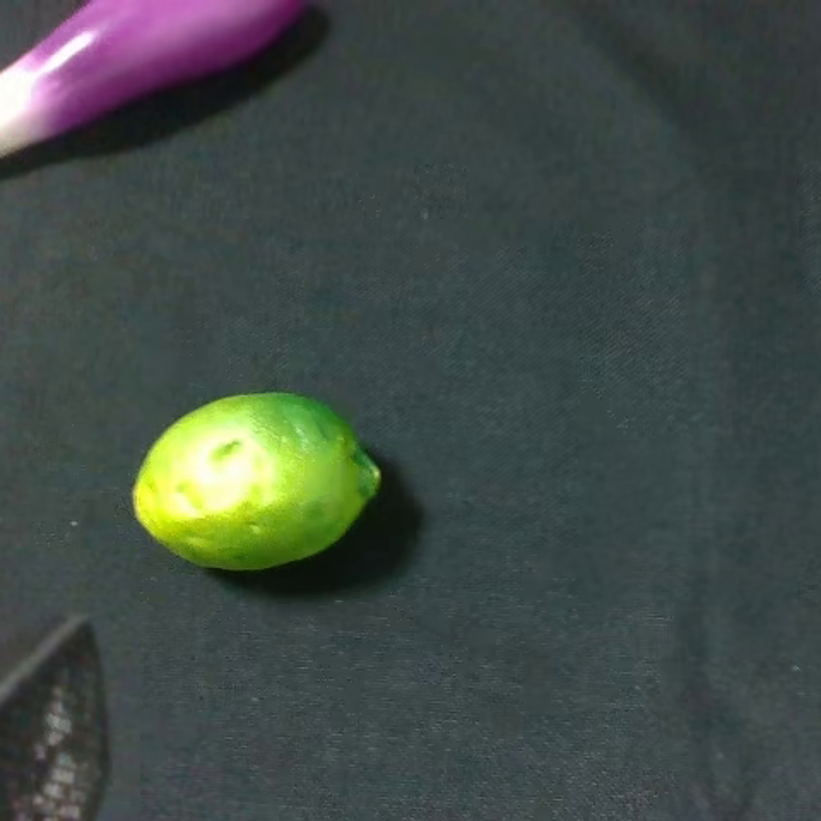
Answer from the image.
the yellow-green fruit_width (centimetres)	7.4
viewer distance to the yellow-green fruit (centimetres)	35.9
